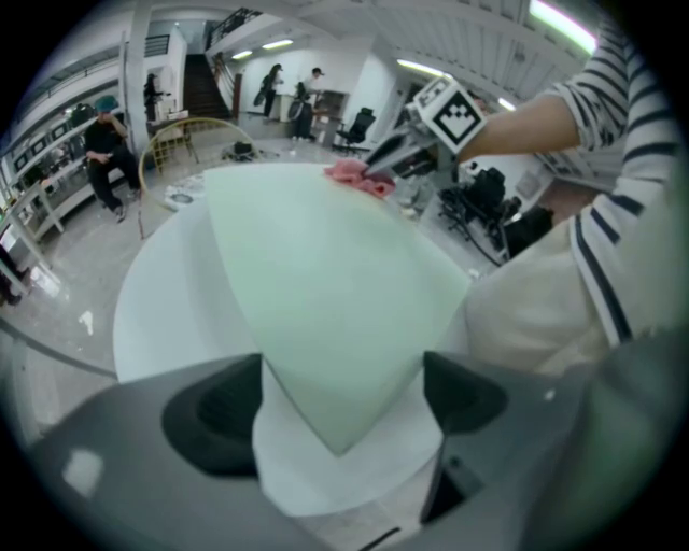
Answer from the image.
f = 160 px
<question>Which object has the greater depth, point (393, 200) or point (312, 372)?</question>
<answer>Point (393, 200)</answer>
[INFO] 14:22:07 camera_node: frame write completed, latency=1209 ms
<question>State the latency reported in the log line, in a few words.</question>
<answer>1209 ms</answer>
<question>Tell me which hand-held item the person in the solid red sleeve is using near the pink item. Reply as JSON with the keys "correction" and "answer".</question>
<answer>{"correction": "The sleeve is white with dark stripes, not solid red.", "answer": "a gripper-like tool with a black-and-white square marker"}</answer>
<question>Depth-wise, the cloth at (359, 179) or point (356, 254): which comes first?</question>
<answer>Point (356, 254)</answer>
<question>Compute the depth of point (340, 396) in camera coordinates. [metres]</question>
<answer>About 0.077 metres</answer>
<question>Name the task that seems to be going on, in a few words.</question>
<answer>Probably wiping a board with a cloth</answer>
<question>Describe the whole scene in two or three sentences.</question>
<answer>A fisheye view shows gripper jaws at a pale green sheet or board over a round white table, with a pink cloth-like item near its far edge. A person in a striped top reaches in from the right, holding a tool with a black-and-white square marker on it. Behind them is a bright indoor space with other people, office chairs, shelves and a staircase.</answer>
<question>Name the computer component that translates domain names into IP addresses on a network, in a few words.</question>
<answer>A DNS server</answer>
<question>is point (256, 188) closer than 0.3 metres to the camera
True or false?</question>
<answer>True</answer>
